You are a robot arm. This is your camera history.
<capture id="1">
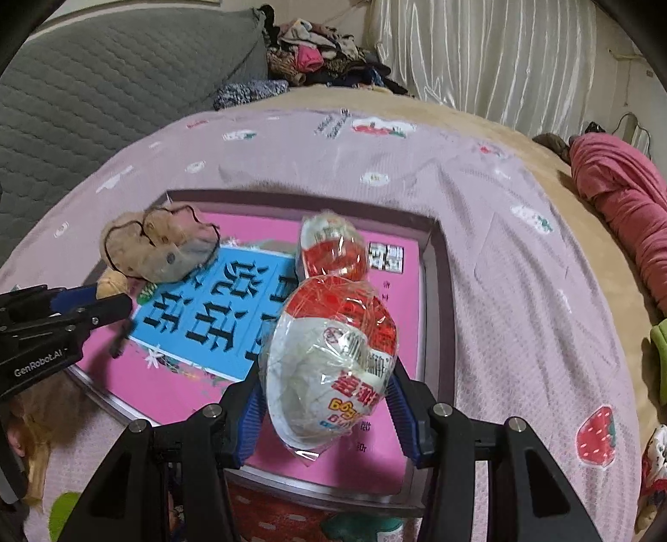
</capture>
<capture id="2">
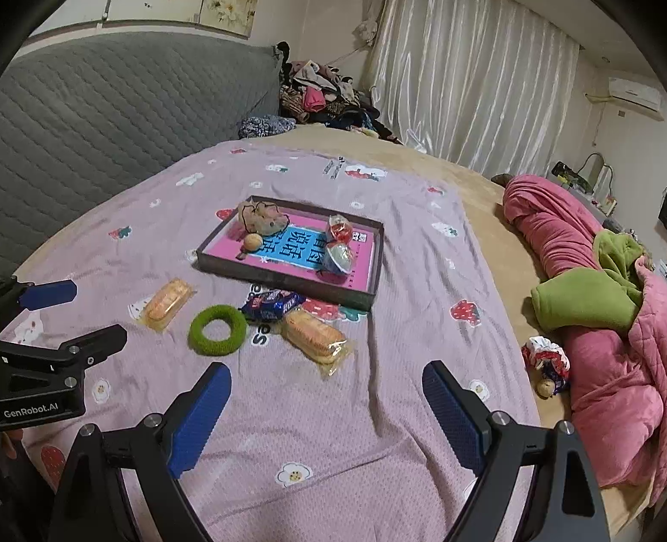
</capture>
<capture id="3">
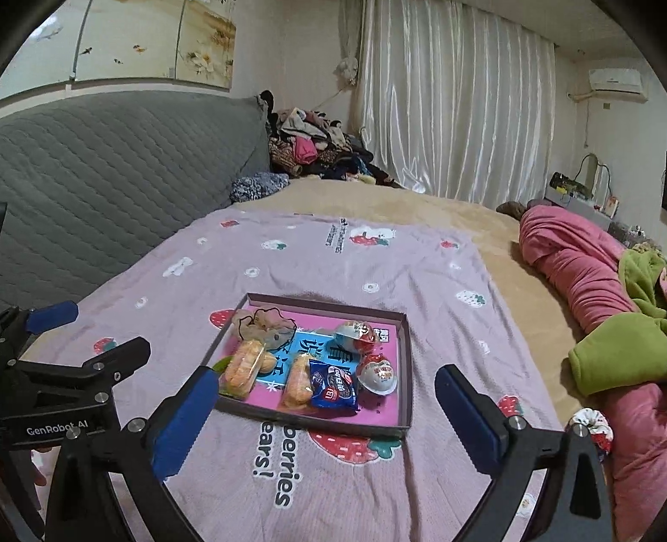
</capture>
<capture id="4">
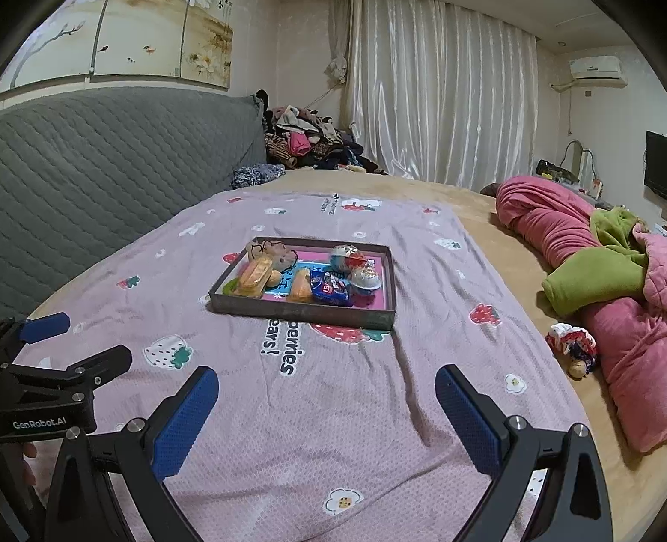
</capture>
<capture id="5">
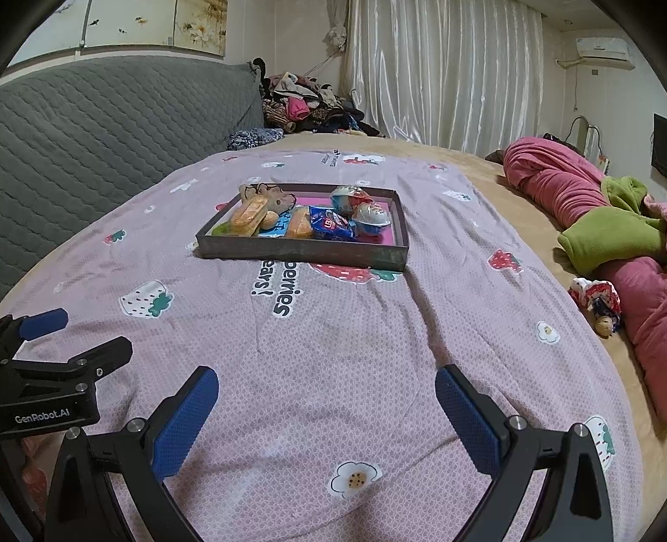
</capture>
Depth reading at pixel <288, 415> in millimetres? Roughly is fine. 161
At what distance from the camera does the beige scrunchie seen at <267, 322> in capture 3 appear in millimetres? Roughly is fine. 413
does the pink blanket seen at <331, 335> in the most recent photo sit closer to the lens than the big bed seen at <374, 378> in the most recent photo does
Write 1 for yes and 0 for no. 0
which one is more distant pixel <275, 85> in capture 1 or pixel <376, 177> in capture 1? pixel <275, 85> in capture 1
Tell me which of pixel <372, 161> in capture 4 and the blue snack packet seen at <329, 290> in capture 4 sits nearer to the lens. blue snack packet seen at <329, 290> in capture 4
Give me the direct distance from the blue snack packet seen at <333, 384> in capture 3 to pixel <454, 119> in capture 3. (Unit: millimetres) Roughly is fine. 2621
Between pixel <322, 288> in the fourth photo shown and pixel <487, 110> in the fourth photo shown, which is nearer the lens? pixel <322, 288> in the fourth photo shown
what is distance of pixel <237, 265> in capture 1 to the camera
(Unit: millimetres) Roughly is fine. 215
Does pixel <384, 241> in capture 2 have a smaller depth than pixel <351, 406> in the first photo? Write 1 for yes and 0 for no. 0
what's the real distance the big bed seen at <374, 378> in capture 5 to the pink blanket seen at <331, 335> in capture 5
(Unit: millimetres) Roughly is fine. 57
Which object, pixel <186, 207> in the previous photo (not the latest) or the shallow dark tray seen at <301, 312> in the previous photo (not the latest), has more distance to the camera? pixel <186, 207> in the previous photo (not the latest)
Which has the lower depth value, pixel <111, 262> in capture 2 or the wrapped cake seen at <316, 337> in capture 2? wrapped cake seen at <316, 337> in capture 2
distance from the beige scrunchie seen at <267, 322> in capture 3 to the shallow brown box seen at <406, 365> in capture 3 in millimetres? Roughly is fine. 232
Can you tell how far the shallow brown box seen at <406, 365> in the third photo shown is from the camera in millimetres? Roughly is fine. 377
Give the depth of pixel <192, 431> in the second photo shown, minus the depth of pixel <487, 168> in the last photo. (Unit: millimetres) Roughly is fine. -1011
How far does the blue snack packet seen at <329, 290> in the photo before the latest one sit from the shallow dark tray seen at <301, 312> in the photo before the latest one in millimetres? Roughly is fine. 55
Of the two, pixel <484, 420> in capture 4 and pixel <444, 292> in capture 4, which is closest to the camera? pixel <484, 420> in capture 4
